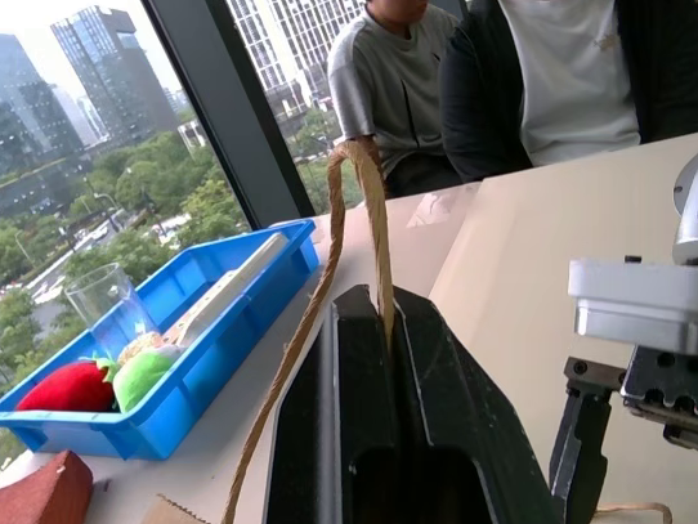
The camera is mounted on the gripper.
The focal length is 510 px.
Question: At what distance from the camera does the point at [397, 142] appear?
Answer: 118 centimeters.

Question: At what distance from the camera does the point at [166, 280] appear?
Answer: 65 centimeters.

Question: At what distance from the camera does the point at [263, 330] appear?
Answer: 51 centimeters.

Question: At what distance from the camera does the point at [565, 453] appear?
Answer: 18 centimeters.

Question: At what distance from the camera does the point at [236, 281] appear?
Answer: 52 centimeters.

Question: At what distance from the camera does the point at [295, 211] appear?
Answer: 123 centimeters.

